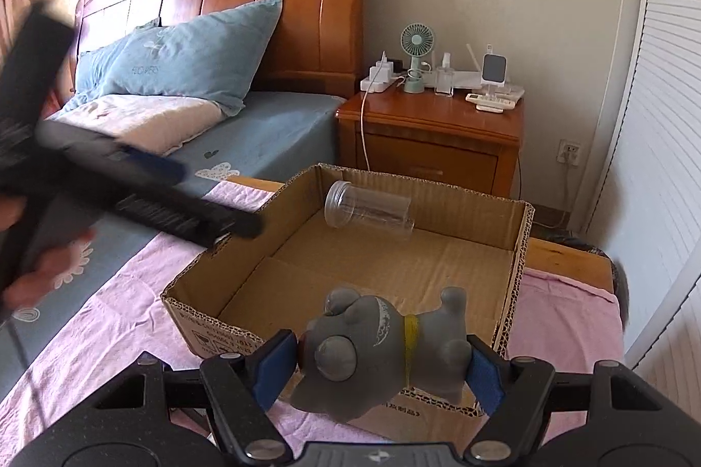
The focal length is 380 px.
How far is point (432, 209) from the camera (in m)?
0.415
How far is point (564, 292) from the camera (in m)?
0.370
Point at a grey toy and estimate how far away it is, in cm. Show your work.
Location: (364, 351)
Opposite edges: (299, 355), (471, 353)
Size in pixels = sqrt((471 - 299)^2 + (355 - 353)^2) = 172 px
Real size ≈ 5.6 cm
Depth = focal length * real size / size in pixels = 380 * 5.6 / 172 = 12.4 cm
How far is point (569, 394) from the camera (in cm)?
8.2
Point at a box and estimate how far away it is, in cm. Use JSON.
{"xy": [242, 291], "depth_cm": 35.4}
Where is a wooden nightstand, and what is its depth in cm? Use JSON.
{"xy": [424, 136], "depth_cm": 91.1}
